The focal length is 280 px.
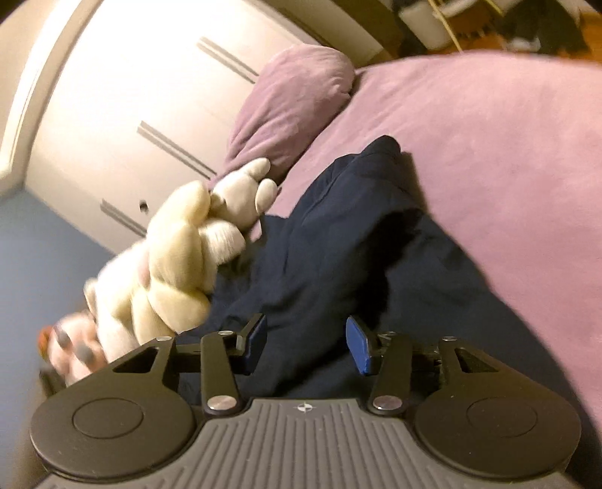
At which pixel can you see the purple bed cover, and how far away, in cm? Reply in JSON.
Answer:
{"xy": [489, 150], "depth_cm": 20.5}

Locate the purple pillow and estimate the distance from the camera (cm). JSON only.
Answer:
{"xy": [294, 108], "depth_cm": 64.9}

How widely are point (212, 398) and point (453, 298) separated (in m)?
0.14

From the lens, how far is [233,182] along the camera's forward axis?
69.8 centimetres

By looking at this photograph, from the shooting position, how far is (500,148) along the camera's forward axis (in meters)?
0.19

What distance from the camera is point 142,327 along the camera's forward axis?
2.201 ft

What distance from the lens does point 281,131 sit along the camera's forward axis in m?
0.68

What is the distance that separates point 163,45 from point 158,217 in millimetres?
1740

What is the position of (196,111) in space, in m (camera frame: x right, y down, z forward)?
(-0.813, -1.069, 1.765)

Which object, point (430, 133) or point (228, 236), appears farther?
point (228, 236)

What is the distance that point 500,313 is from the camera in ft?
0.38

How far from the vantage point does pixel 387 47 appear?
2483 millimetres

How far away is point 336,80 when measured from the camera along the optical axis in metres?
0.62

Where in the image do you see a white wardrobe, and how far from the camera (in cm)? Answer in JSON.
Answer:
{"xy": [132, 112], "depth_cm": 165.6}

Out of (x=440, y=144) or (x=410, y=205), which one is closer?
(x=410, y=205)

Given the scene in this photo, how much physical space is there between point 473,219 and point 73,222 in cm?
304.0

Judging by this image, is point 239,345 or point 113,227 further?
point 113,227

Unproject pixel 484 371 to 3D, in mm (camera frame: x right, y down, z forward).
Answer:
(53, 34, 66)

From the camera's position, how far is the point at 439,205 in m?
0.23

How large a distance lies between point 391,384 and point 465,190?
21.1 centimetres
